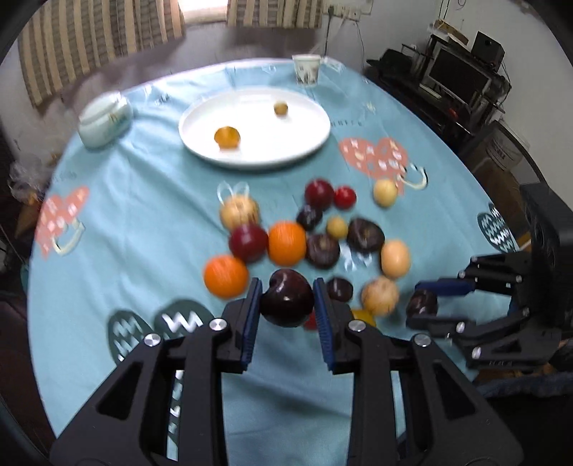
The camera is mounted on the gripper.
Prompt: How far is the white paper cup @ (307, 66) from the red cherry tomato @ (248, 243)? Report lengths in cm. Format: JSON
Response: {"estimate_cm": 46.8}

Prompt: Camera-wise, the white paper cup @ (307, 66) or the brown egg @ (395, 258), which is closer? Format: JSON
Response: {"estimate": "brown egg"}

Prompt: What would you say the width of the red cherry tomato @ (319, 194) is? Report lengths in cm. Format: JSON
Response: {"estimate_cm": 3.6}

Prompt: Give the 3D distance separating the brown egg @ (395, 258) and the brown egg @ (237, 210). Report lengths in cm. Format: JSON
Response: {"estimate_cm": 18.2}

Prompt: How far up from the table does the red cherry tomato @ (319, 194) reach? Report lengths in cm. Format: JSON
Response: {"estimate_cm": 3.0}

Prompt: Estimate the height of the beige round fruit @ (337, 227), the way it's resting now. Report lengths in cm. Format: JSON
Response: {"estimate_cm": 1.6}

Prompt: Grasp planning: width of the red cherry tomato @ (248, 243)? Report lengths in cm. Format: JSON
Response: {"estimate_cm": 3.8}

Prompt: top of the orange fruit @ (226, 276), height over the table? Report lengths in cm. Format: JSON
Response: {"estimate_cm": 3.1}

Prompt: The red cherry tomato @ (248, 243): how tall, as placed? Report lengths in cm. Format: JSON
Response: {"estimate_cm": 3.7}

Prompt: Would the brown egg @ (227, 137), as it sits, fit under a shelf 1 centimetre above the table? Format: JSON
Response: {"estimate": false}

